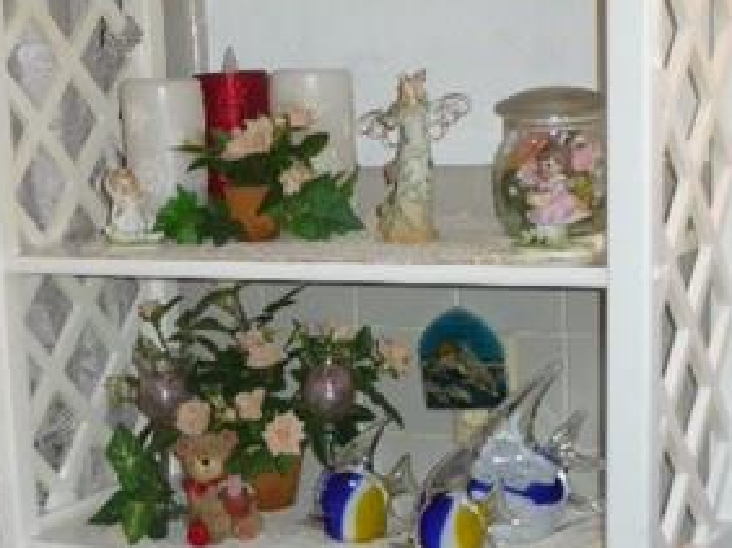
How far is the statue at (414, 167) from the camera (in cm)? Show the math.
Edge pixels: (425, 72), (382, 237)
Actual size ≈ 15.1 cm
Size in pixels = sqrt((425 - 382)^2 + (237 - 72)^2) = 171 px
Focal length ≈ 1680 px
Depth = focal length * actual size / size in pixels = 1680 * 15.1 / 171 = 148.4 cm
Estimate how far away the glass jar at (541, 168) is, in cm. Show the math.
Edge pixels: (549, 86), (548, 250)
Actual size ≈ 13.5 cm
Size in pixels = sqrt((549 - 548)^2 + (250 - 86)^2) = 164 px
Depth = focal length * actual size / size in pixels = 1680 * 13.5 / 164 = 138.3 cm
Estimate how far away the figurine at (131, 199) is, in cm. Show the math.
Edge pixels: (117, 164), (136, 245)
Actual size ≈ 7.8 cm
Size in pixels = sqrt((136 - 117)^2 + (245 - 164)^2) = 83 px
Depth = focal length * actual size / size in pixels = 1680 * 7.8 / 83 = 157.9 cm
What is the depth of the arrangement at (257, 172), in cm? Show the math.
Edge pixels: (155, 218), (357, 212)
Actual size ≈ 18.7 cm
Size in pixels = sqrt((357 - 155)^2 + (218 - 212)^2) = 202 px
Depth = focal length * actual size / size in pixels = 1680 * 18.7 / 202 = 155.5 cm
